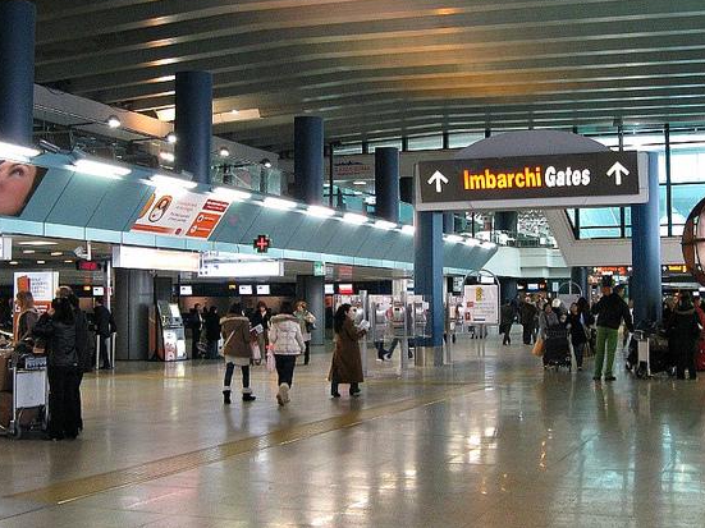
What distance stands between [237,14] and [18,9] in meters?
4.06

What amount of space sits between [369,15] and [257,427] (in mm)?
9252

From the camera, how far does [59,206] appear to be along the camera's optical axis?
19.6 m

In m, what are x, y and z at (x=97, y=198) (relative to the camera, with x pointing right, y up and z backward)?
(-5.02, 1.29, -20.29)

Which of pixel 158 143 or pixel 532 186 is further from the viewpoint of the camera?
pixel 158 143

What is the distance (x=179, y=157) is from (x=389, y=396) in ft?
29.1

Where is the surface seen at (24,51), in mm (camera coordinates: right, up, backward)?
(-5585, 3622, -17448)

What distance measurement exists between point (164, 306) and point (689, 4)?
51.8 feet

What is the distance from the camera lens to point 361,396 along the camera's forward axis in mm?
16351

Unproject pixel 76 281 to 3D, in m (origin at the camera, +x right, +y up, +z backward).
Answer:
(-9.67, -0.62, -36.12)

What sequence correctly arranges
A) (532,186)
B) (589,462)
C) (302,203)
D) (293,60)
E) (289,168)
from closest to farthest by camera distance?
(589,462)
(532,186)
(293,60)
(302,203)
(289,168)

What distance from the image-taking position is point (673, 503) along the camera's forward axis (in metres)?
7.44

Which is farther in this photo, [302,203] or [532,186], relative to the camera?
[302,203]

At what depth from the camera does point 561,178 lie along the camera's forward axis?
18.2 m

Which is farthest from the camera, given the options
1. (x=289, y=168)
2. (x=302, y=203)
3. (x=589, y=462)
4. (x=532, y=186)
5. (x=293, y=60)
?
(x=289, y=168)

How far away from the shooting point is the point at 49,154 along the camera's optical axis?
17.5 m

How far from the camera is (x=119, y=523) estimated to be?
6.95m

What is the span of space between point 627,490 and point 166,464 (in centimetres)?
413

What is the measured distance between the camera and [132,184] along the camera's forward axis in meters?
20.7

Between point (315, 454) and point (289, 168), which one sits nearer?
point (315, 454)

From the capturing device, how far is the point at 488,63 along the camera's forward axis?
23006 mm

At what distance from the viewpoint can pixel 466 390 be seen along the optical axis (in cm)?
1724

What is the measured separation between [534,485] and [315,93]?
1884 cm
